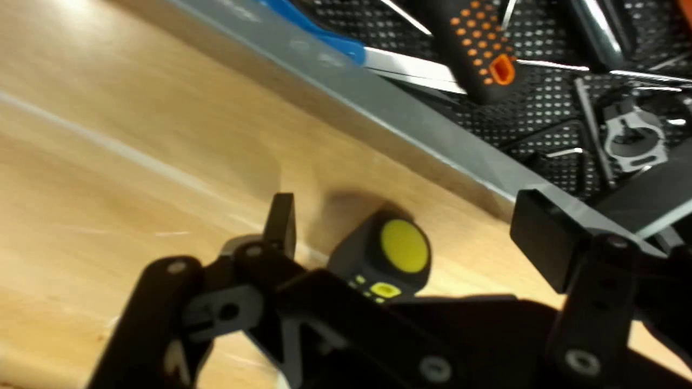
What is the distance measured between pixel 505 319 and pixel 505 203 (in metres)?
0.10

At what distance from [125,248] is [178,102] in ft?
0.31

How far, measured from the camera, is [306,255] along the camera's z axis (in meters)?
0.19

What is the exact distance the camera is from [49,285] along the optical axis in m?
0.22

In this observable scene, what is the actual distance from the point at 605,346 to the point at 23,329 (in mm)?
321

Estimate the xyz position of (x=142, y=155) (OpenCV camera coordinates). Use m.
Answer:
(-0.083, -0.016, 0.162)

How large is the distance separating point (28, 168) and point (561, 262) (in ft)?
0.70

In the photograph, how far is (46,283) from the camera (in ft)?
0.73

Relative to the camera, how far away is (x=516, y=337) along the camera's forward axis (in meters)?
0.08

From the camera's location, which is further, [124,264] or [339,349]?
[124,264]

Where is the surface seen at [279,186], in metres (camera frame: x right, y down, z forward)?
(-0.028, -0.004, 0.167)

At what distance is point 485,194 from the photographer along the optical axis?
0.569 ft

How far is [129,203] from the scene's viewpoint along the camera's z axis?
0.18 meters

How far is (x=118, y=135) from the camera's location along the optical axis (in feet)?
0.52

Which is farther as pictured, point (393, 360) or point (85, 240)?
point (85, 240)

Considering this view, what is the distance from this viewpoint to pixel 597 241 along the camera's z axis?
112mm

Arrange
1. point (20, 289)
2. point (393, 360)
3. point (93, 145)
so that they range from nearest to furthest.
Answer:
point (393, 360)
point (93, 145)
point (20, 289)

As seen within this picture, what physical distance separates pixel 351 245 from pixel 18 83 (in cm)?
14.0

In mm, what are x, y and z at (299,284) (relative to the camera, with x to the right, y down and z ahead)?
(-11, 20, 91)

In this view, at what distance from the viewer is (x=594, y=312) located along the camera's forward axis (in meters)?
0.08

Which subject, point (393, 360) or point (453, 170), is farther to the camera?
point (453, 170)

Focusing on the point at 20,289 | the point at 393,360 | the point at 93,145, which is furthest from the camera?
the point at 20,289

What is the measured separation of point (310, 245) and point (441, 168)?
0.07 meters
